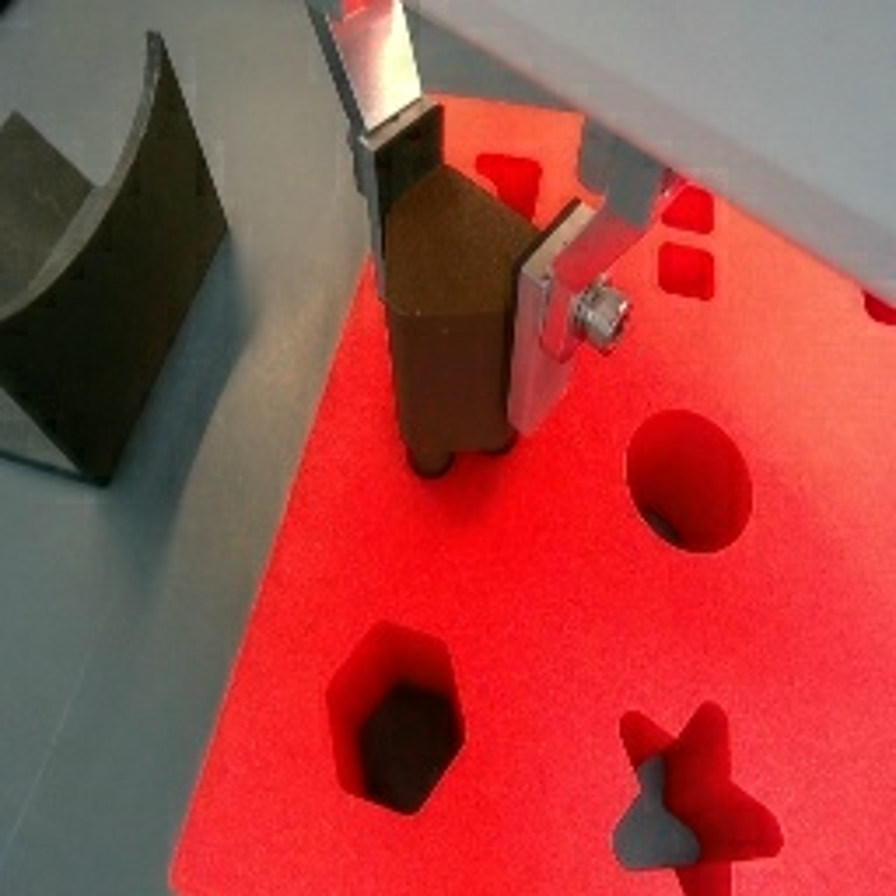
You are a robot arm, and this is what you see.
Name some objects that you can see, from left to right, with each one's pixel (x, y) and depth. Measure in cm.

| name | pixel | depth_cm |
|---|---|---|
| black curved plastic part | [96, 285] | 20.3 |
| red shape sorter board | [705, 512] | 18.0 |

